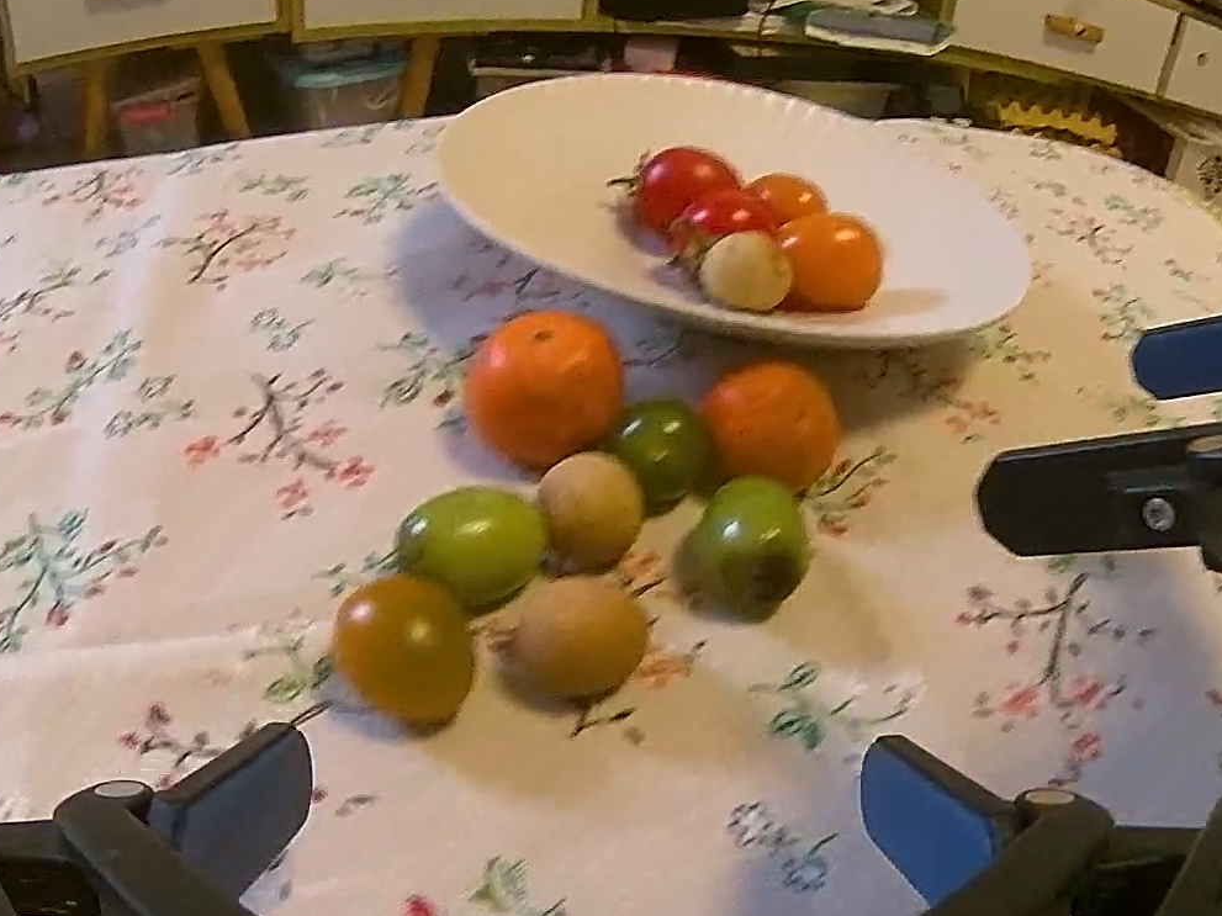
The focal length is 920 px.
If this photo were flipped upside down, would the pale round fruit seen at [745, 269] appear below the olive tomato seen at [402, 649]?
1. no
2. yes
2
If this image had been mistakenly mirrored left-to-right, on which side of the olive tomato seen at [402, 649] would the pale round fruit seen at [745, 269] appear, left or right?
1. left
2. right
1
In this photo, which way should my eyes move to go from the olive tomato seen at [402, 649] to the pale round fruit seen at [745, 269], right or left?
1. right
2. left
1
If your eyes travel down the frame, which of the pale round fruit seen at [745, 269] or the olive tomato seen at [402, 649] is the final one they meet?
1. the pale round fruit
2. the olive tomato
2
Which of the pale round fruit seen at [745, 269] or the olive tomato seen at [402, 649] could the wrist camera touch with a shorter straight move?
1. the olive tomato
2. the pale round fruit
1
